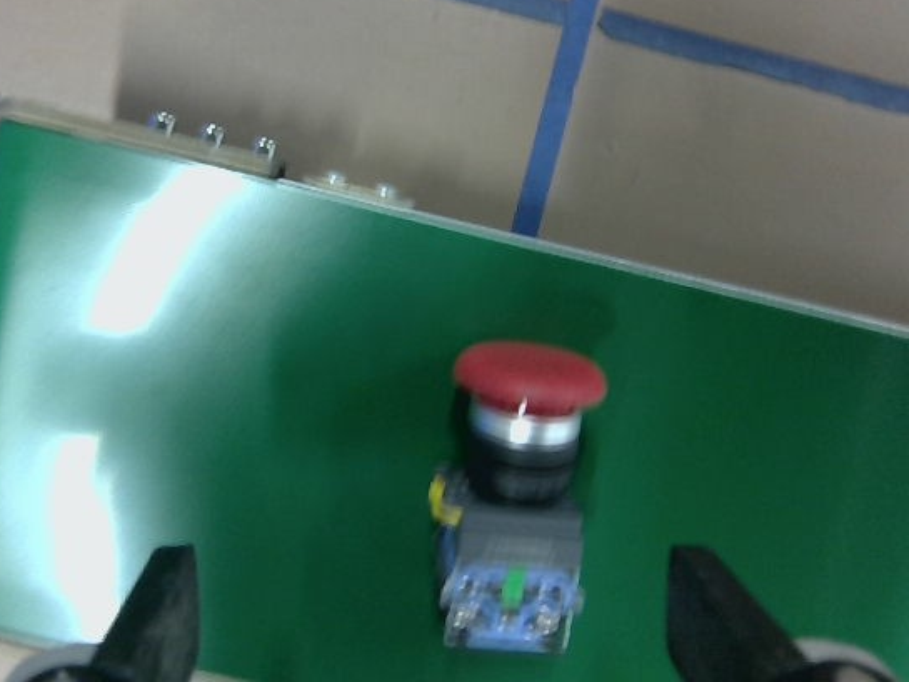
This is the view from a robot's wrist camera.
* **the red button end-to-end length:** 1.7 inches
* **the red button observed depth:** 8.4 inches
